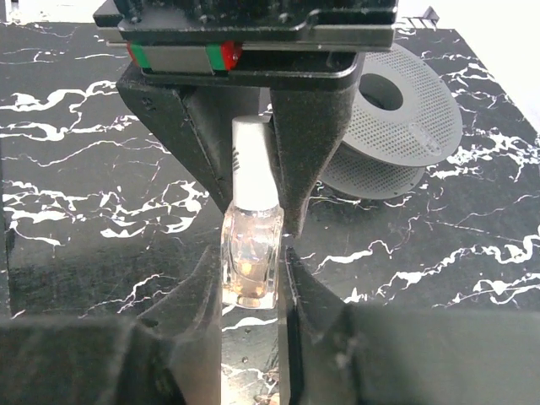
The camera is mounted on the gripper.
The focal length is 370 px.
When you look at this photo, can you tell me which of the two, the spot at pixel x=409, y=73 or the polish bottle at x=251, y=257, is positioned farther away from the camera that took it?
The spot at pixel x=409, y=73

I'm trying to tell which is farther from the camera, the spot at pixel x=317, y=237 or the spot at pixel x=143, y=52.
The spot at pixel x=317, y=237

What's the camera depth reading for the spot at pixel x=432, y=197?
43.8 cm

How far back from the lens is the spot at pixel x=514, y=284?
40.7 cm

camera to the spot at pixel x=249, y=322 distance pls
30.2 cm

